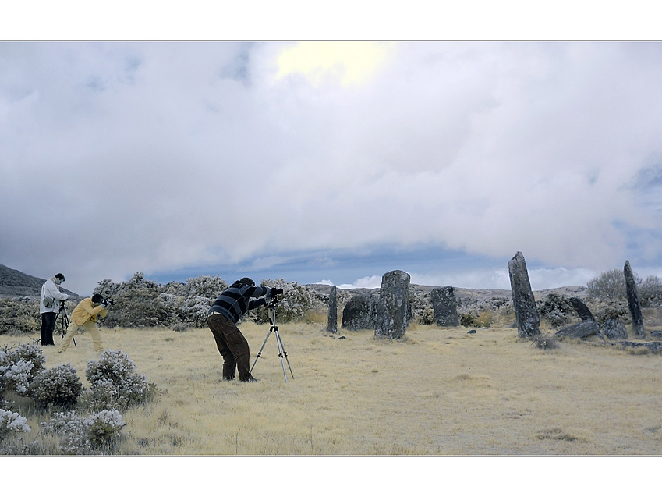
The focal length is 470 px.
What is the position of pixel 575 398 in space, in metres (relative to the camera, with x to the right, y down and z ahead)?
(3.82, 2.35, 7.35)

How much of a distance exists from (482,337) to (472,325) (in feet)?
17.2

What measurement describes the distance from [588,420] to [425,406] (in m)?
2.12

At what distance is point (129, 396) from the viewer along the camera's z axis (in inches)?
255

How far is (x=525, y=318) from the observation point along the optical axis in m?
14.5

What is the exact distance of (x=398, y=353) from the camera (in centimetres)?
1214

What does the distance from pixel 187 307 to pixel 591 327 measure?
14.7 m

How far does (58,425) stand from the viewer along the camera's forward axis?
5240 mm

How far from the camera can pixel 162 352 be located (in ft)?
39.8

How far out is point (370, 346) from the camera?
13063 mm

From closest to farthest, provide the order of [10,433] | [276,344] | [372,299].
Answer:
[10,433], [276,344], [372,299]

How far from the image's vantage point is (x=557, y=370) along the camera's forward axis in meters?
9.52

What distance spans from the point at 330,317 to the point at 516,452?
38.2ft

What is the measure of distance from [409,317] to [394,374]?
11.8 metres

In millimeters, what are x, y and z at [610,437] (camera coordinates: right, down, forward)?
(3245, 2190, 5441)

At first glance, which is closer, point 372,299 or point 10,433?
point 10,433

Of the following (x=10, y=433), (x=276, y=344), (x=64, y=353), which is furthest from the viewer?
(x=276, y=344)

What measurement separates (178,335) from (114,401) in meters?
9.96

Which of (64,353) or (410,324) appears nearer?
(64,353)

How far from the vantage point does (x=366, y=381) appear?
874 cm

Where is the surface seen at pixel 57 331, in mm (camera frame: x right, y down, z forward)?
(-9459, 2863, 16335)

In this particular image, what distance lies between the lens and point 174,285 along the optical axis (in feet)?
82.4

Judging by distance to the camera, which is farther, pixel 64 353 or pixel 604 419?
pixel 64 353
